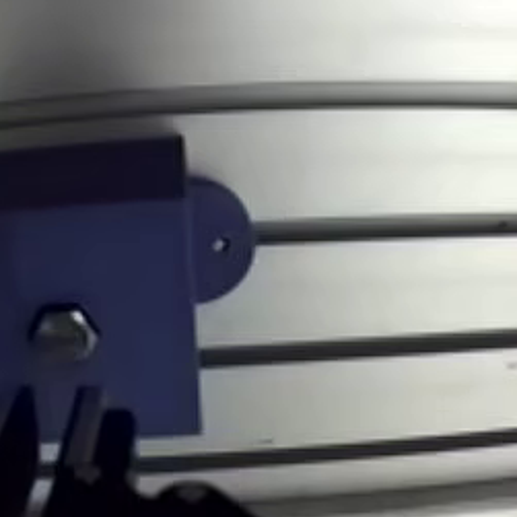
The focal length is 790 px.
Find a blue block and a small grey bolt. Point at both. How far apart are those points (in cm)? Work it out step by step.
Blue block: pixel (54, 227), depth ≈ 20.6 cm
Small grey bolt: pixel (64, 336), depth ≈ 21.8 cm
Gap across the image ≈ 2.9 cm
Depth gap = 21.8 - 20.6 = 1.2 cm
Distance = sqrt(gap across the image^2 + depth gap^2) = sqrt(2.9^2 + 1.2^2) = 3.1 cm
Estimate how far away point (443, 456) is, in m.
0.335
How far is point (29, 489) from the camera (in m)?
0.162
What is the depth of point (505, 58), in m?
0.252
